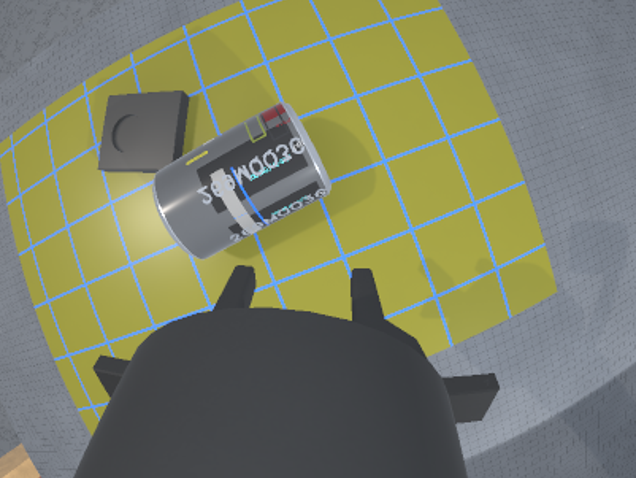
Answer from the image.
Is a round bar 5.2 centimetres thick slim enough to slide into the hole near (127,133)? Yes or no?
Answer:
no
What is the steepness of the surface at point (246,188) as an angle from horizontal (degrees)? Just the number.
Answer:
21
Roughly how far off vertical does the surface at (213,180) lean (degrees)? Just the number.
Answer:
88
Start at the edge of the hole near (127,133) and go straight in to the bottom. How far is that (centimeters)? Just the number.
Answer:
0.5
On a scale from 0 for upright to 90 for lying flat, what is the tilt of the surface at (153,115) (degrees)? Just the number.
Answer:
90
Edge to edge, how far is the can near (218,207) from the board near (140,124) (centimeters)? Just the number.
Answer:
0.8
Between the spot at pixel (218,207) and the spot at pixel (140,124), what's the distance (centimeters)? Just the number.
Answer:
13.4
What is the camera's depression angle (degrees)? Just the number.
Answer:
87
